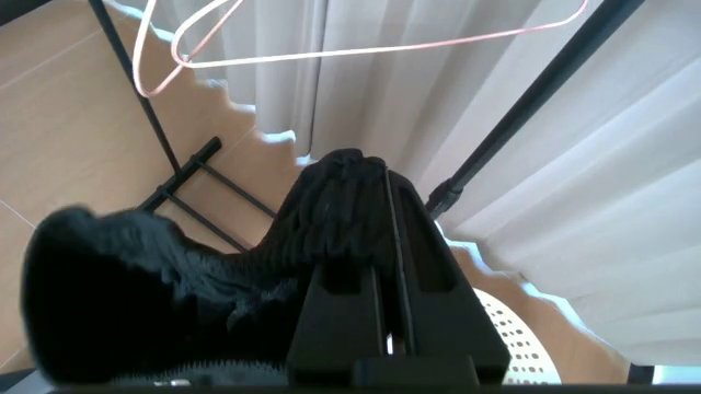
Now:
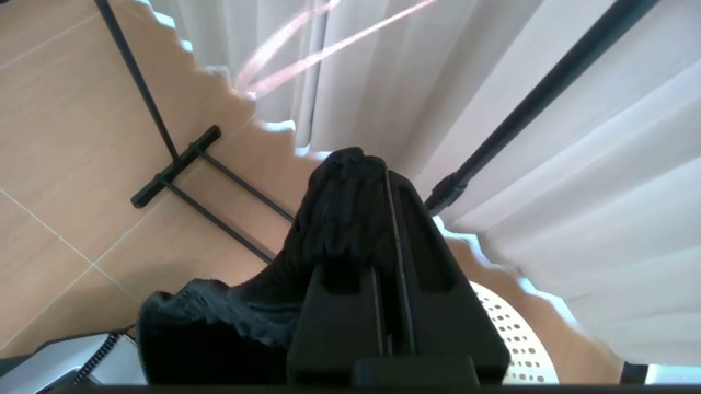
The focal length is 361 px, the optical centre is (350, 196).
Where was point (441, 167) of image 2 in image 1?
[439, 173]
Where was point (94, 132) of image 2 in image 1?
[97, 147]
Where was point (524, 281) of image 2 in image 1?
[526, 285]
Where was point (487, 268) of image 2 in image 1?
[488, 275]
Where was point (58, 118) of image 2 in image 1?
[61, 133]
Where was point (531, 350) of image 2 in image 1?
[536, 353]
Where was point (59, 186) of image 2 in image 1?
[63, 200]
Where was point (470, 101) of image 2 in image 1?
[467, 106]
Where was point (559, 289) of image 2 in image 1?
[562, 291]
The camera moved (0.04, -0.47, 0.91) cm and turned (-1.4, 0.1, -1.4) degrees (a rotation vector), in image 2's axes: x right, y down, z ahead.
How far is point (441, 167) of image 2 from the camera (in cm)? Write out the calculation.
In image 1: (439, 173)
Lens distortion: small
With the camera's turn undone = (439, 173) rotated by (1.4, -0.1, 1.4) degrees = (439, 166)
Disparity in x = 439 - 441 = -2 px, too small to triangulate
Depth ~ 115.5 cm
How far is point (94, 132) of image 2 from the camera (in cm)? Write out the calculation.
In image 1: (97, 147)
Lens distortion: small
With the camera's turn undone = (97, 147) rotated by (1.4, -0.1, 1.4) degrees = (96, 132)
Disparity in x = 96 - 94 = 2 px, too small to triangulate
Depth ~ 127.9 cm
